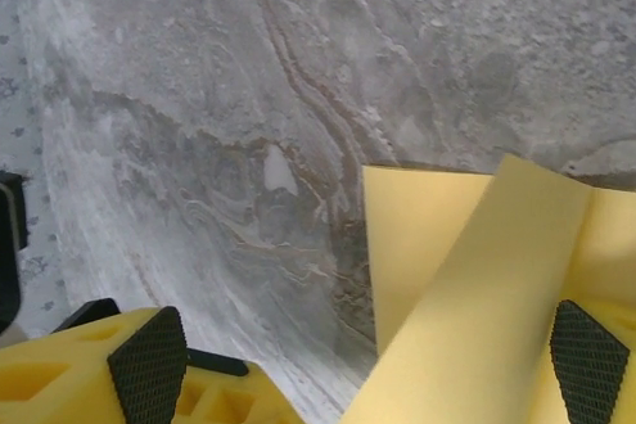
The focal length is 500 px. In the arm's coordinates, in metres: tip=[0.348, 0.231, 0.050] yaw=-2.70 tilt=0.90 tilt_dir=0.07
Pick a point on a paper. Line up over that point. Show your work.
Paper: pixel (461, 375)
Where the gripper would land: (436, 296)
Error right in the image: about 0.006 m
Error up in the image: about -0.016 m
Image right, in the arm's axes = (cos(yaw), sin(yaw)) = (cos(-2.70), sin(-2.70)) = (-0.904, -0.427)
Image up, in the arm's axes = (-sin(yaw), cos(yaw)) = (0.427, -0.904)
Move = error right * image right + error up * image up = 0.006 * (-0.904, -0.427) + (-0.016) * (0.427, -0.904) = (-0.012, 0.012) m
New position = tip + move = (0.348, 0.231) + (-0.012, 0.012) = (0.336, 0.243) m
Distance to move = sqrt((-0.012)^2 + 0.012^2) = 0.017 m
Lined up before the move (within 0.02 m)? 0.017 < 0.02, so yes
